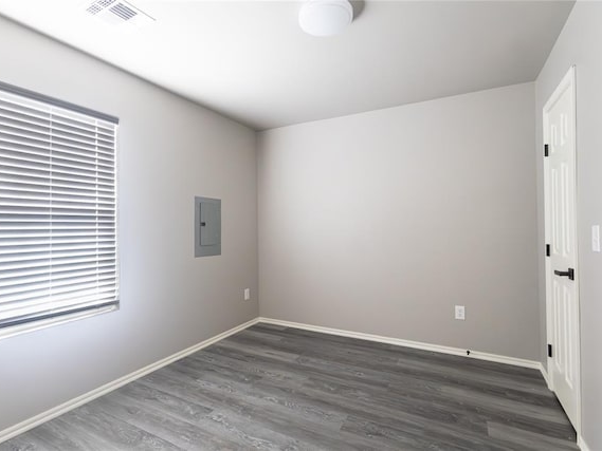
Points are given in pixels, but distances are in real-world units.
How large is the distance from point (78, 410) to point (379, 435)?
6.68 ft

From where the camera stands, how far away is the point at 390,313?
3.51 meters

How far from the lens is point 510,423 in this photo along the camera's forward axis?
210 cm

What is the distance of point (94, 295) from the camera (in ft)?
7.89

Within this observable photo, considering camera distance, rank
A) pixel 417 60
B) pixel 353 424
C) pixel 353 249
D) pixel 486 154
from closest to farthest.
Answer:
1. pixel 353 424
2. pixel 417 60
3. pixel 486 154
4. pixel 353 249

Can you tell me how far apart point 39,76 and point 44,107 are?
193 mm

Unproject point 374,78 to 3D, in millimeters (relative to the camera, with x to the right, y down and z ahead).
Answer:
(635, -1288, 2832)

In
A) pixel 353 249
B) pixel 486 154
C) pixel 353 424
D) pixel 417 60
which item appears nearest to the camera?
pixel 353 424

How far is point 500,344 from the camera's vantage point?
3048mm

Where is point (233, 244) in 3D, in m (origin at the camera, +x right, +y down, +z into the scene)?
(-0.83, 0.23, 3.87)

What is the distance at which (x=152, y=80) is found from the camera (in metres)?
2.78

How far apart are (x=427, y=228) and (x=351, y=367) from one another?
61.8 inches

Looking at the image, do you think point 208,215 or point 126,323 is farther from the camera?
point 208,215

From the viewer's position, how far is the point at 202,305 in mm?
3396

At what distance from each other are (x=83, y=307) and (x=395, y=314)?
9.53 feet

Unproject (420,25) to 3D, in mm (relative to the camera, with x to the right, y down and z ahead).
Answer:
(769, -1292, 2101)

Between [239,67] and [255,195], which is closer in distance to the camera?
[239,67]

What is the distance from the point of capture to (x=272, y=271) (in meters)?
4.22

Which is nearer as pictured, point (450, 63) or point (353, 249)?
point (450, 63)

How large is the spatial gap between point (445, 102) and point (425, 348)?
2496 mm

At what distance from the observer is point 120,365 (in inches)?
99.8

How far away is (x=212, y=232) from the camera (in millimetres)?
3505

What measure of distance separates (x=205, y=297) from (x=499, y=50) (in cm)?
340
